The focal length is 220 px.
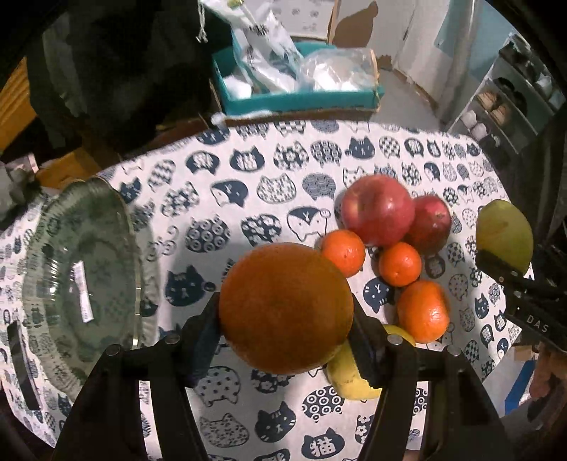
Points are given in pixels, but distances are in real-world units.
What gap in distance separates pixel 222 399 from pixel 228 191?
0.645 feet

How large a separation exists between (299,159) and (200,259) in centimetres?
15.6

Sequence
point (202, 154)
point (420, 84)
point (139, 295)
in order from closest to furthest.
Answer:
point (139, 295), point (202, 154), point (420, 84)

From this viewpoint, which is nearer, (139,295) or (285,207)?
(139,295)

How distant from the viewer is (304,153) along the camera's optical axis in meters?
0.243

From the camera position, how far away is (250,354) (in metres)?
0.083

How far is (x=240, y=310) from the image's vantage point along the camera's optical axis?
84 millimetres

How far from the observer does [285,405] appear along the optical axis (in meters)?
0.146

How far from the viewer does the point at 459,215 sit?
0.851 feet

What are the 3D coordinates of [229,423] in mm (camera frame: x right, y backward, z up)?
(-43, -128, -152)

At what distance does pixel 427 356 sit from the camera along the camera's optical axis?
0.062 meters

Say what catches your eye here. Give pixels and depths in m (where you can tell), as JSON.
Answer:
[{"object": "yellow lemon", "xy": [350, 376], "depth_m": 0.128}, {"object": "clear glass plate", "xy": [82, 283]}]

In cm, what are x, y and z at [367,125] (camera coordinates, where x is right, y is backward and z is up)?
(12.4, -26.7, 16.5)

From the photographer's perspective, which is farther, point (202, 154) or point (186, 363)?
point (202, 154)

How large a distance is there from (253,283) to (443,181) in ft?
1.168

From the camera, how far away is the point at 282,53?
31.2 centimetres

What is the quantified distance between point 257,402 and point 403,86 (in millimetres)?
1861

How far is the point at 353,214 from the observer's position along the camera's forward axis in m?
0.195
